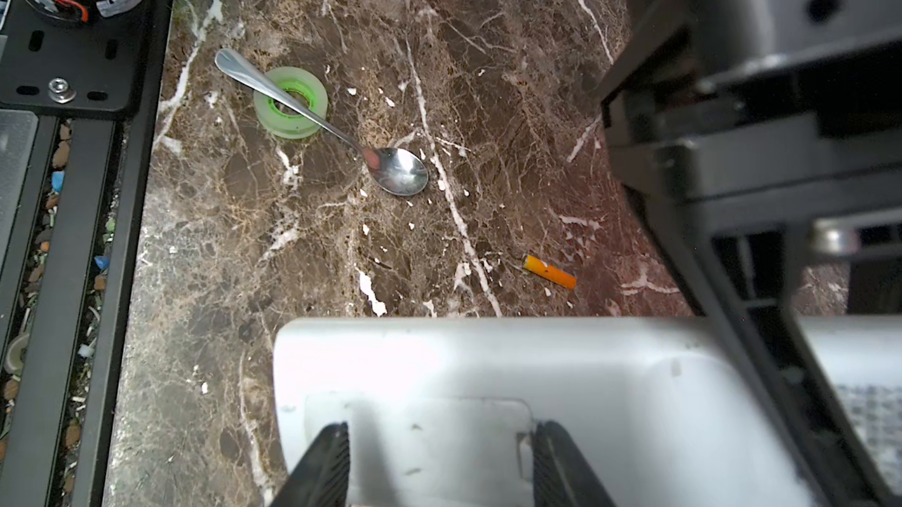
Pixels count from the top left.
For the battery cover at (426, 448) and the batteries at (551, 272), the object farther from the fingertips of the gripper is the batteries.
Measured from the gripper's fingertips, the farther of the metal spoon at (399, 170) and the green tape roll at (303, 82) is the green tape roll.
